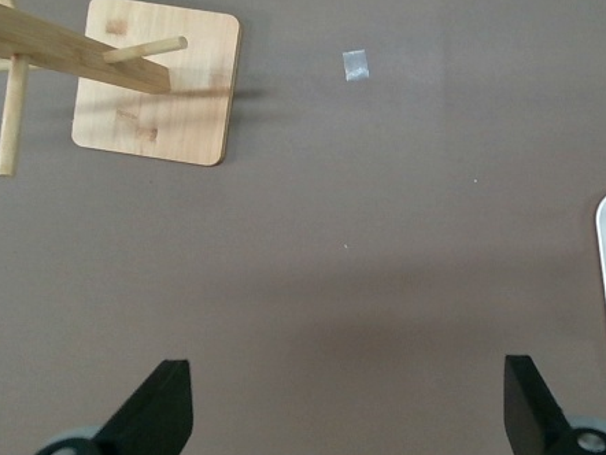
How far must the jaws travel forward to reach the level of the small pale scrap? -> 412 mm
